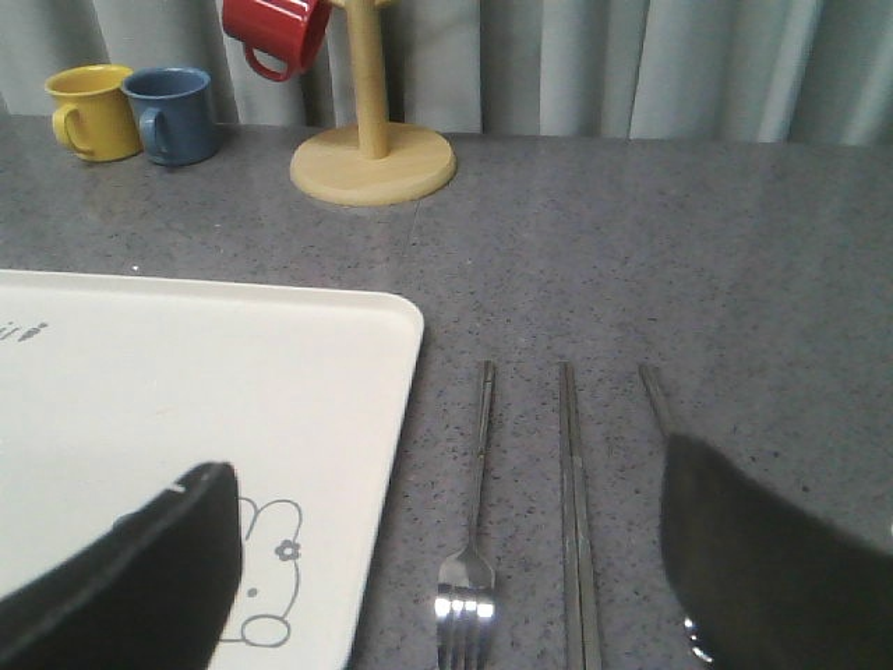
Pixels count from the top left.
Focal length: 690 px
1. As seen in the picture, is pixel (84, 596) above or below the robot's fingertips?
Below
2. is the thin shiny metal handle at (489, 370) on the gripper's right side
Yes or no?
Yes
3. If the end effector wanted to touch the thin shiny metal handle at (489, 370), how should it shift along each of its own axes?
Right by 0.9 inches, down by 4.0 inches, forward by 10.8 inches
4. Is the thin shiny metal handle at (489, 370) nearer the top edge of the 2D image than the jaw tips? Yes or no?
Yes
